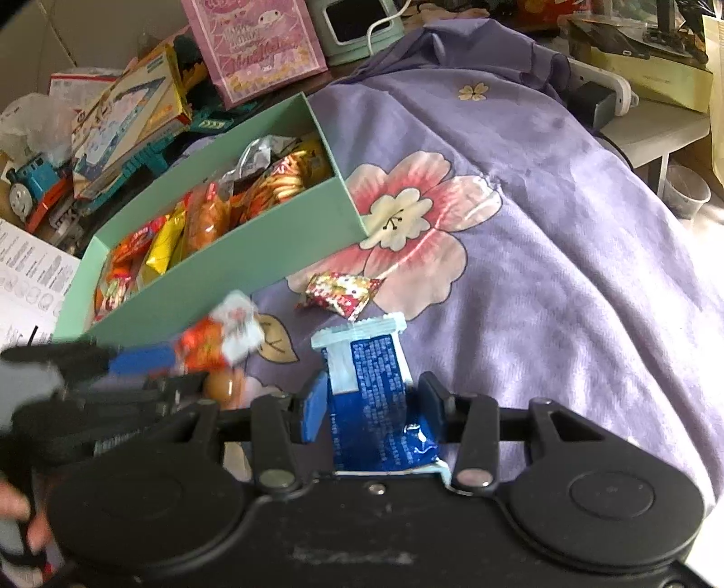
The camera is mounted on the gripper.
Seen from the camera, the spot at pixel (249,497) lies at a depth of 0.05 m.
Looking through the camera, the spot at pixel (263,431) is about 0.07 m away.
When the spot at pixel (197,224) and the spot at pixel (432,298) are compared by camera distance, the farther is the spot at pixel (197,224).
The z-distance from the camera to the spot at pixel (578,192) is 0.21 m.
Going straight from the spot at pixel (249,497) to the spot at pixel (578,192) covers 0.26 m.
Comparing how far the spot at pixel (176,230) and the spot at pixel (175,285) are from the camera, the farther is the spot at pixel (176,230).
